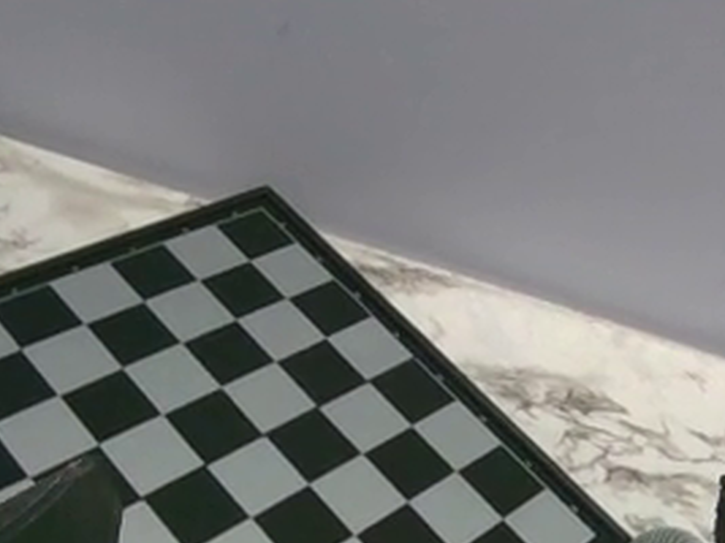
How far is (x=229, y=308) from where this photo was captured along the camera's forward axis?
0.601 metres

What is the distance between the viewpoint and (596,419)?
62.7 cm

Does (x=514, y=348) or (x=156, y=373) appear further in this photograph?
(x=514, y=348)

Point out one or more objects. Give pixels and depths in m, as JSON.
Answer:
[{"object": "chessboard", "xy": [210, 487], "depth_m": 0.510}]

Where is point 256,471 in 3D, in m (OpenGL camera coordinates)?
(-0.051, -0.098, -0.522)

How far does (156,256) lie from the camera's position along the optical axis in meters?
0.618

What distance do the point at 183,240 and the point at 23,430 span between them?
6.39 inches

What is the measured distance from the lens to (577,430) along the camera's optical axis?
616mm

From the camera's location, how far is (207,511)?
1.637 ft

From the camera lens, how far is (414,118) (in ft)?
2.108

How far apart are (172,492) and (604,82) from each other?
325mm

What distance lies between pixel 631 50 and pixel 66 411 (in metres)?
0.353

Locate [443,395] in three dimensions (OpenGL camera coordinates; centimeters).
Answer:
(4.5, -6.9, -58.5)

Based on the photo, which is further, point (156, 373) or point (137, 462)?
point (156, 373)

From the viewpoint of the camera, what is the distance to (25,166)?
2.243 feet

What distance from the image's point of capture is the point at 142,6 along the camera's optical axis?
0.637 metres

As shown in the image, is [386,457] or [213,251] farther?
[213,251]

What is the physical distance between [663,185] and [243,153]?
0.856 ft
